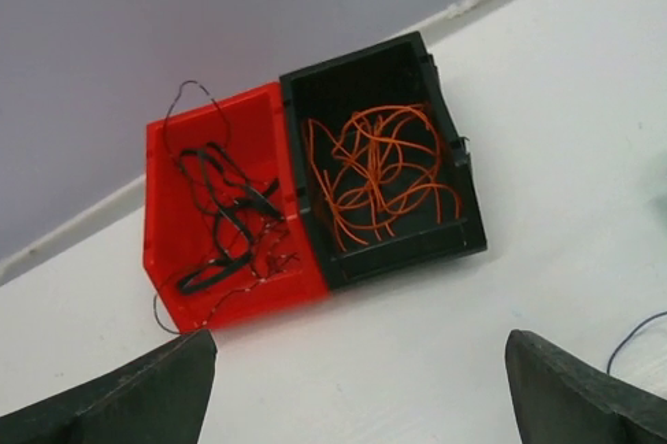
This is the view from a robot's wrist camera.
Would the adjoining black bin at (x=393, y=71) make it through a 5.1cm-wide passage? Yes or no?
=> No.
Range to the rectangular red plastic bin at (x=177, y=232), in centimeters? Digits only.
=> 42.0
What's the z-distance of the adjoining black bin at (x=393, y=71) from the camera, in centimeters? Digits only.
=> 43.7
